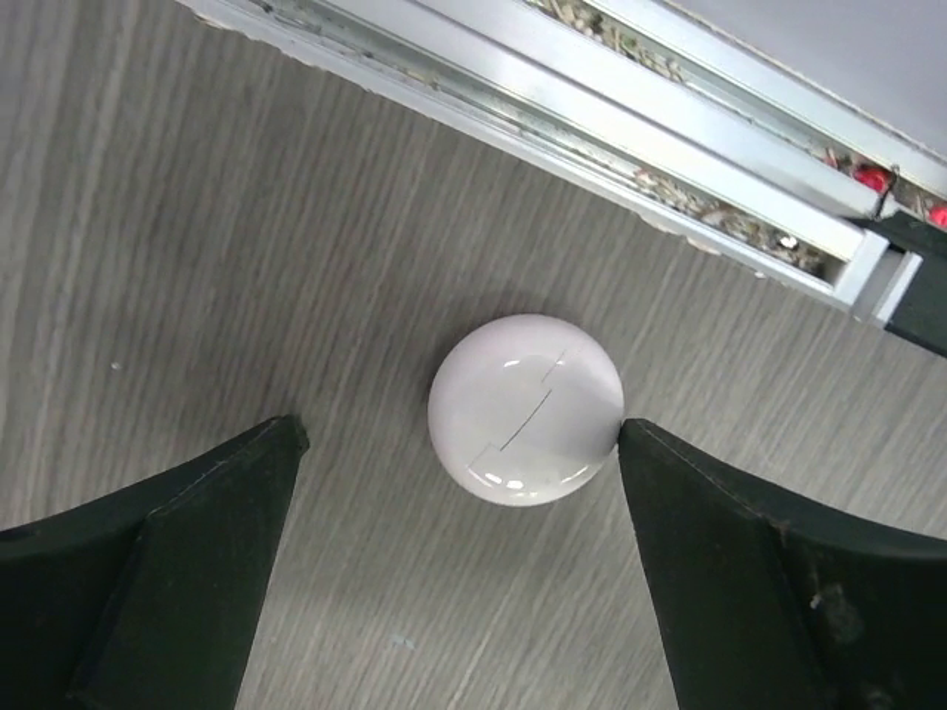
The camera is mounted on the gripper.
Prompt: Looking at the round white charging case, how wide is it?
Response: 0.050 m

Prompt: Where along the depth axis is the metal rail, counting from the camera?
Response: 0.152 m

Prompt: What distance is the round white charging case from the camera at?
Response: 0.143 m

